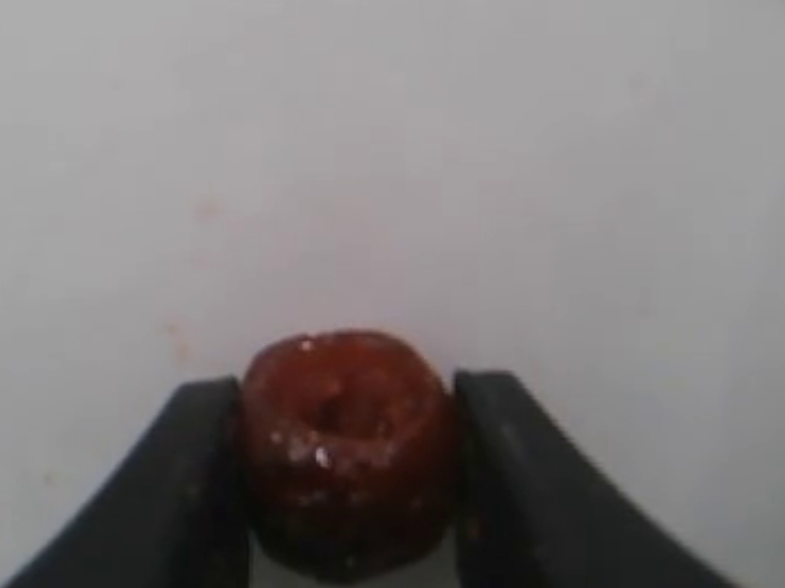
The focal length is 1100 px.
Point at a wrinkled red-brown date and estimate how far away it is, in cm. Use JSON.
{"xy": [346, 416], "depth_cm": 10.8}
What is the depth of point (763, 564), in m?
0.120
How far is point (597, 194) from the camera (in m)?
0.118
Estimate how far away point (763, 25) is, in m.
0.115
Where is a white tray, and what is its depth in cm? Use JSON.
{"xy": [93, 37], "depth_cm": 11.9}
